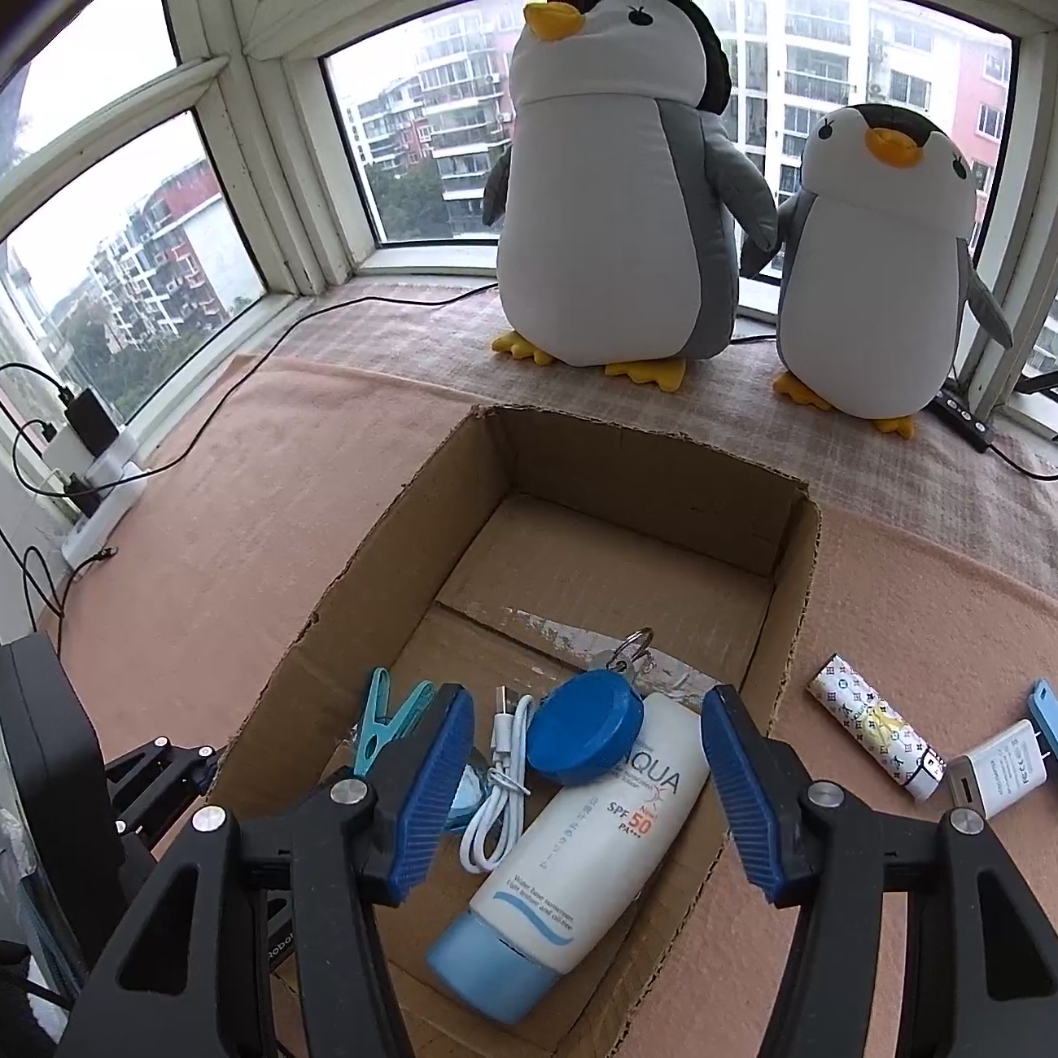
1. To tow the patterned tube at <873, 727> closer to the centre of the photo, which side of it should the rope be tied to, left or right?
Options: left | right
left
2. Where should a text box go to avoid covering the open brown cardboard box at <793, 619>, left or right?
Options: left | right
left
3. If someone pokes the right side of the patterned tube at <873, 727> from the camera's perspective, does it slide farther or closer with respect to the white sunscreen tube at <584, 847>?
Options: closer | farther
closer
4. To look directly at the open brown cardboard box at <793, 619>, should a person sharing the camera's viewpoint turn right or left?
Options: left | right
right
